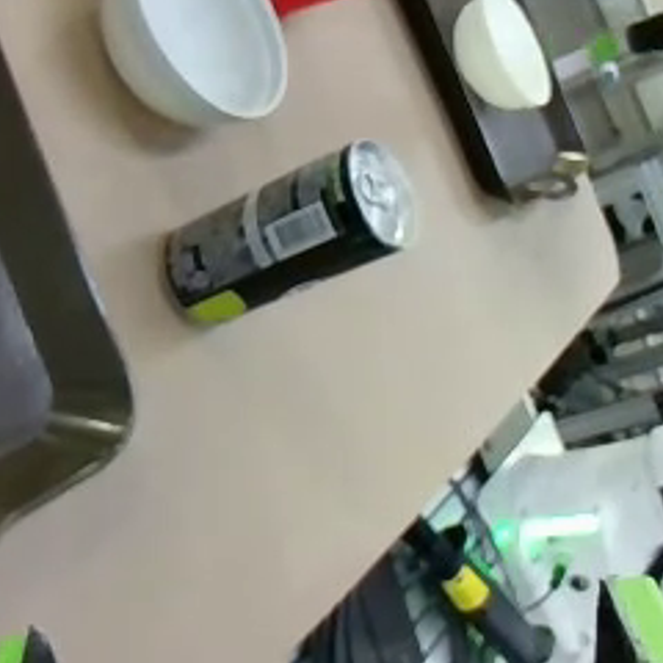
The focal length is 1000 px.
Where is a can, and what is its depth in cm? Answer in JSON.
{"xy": [332, 214], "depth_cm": 41.6}
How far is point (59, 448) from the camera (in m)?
0.391
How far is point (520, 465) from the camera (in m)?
0.993
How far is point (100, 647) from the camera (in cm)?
38.0
